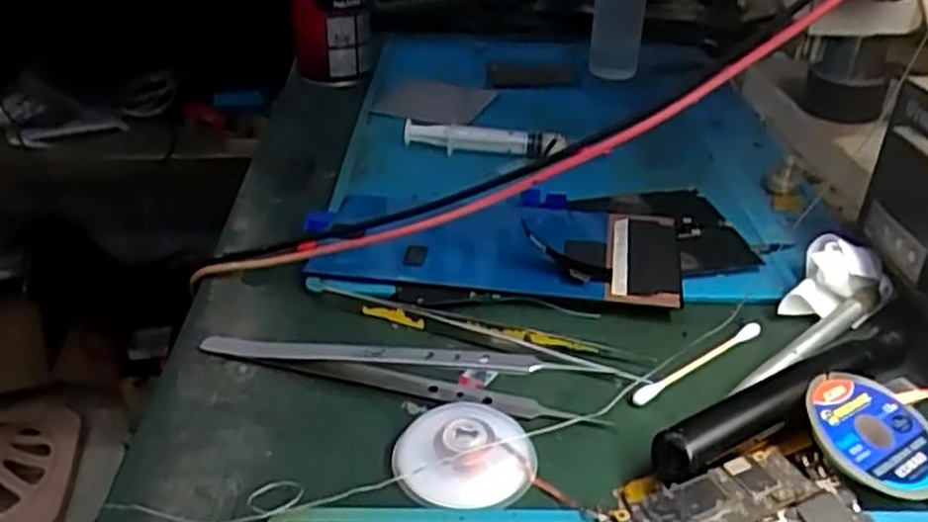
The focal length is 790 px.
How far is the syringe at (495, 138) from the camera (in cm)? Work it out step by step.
Edge pixels: (403, 133), (564, 147)
Real span ~ 9.4 cm
Apparent span = sqrt((564 - 403)**2 + (147 - 133)**2) = 162 px
Depth = focal length * real span / apparent span = 790 * 9.4 / 162 = 45.8 cm
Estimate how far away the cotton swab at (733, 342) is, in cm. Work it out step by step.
Edge pixels: (631, 403), (760, 325)
Real span ~ 5.6 cm
Apparent span = sqrt((760 - 631)**2 + (403 - 325)**2) = 151 px
Depth = focal length * real span / apparent span = 790 * 5.6 / 151 = 29.3 cm
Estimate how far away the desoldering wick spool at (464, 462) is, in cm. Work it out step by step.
Edge pixels: (390, 459), (538, 459)
Real span ~ 4.8 cm
Apparent span = 538 - 390 = 148 px
Depth = focal length * real span / apparent span = 790 * 4.8 / 148 = 25.6 cm
